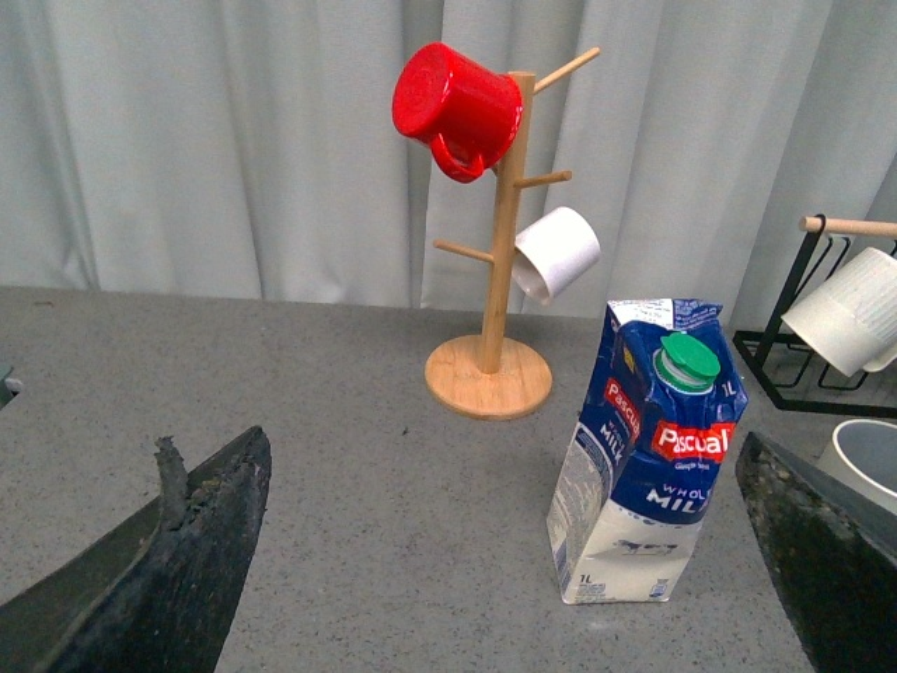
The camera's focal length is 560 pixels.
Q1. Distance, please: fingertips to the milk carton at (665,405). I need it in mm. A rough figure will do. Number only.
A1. 196

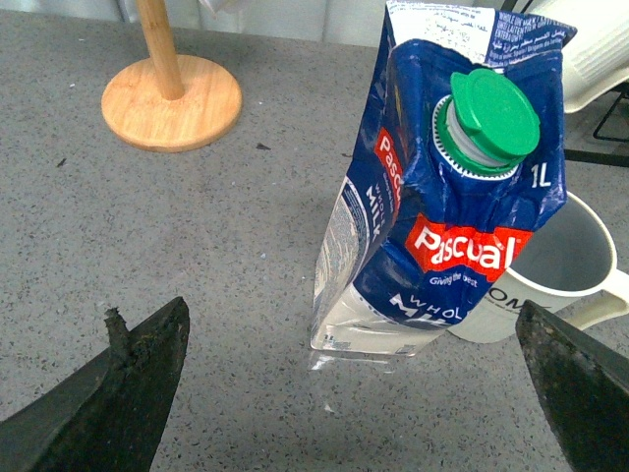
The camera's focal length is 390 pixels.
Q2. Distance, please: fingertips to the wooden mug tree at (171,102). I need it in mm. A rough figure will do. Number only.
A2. 342

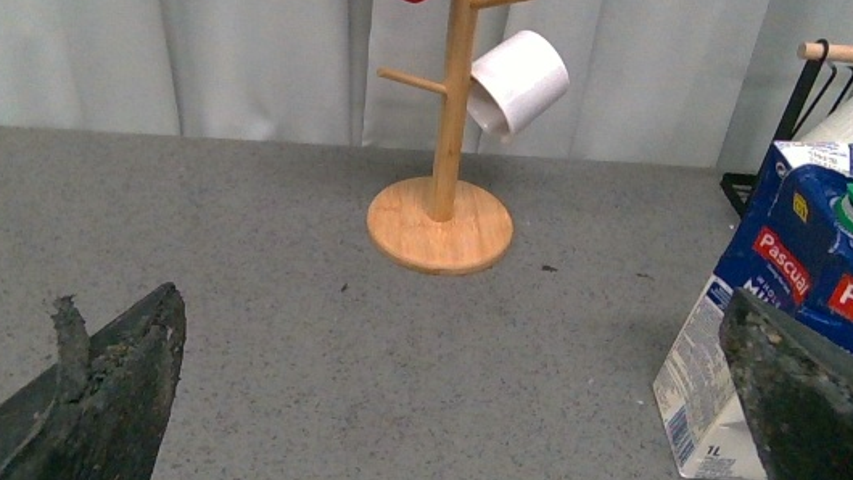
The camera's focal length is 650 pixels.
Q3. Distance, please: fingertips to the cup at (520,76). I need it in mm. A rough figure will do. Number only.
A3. 421

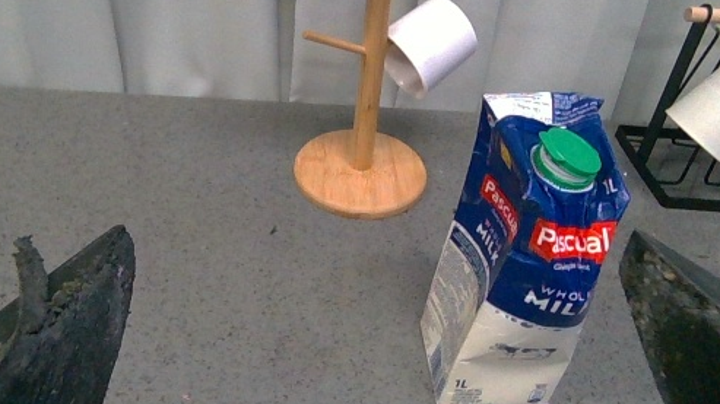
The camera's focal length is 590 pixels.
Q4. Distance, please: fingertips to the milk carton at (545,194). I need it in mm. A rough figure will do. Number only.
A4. 199

